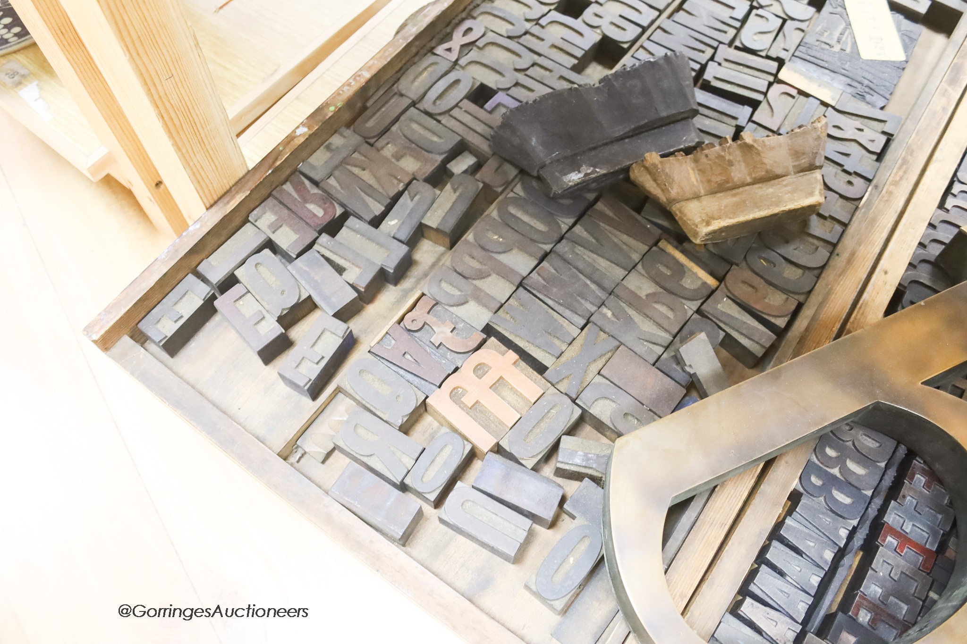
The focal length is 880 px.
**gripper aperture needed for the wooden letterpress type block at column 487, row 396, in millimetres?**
Around 50 millimetres.

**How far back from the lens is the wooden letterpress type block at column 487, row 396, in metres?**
Around 0.440 metres.

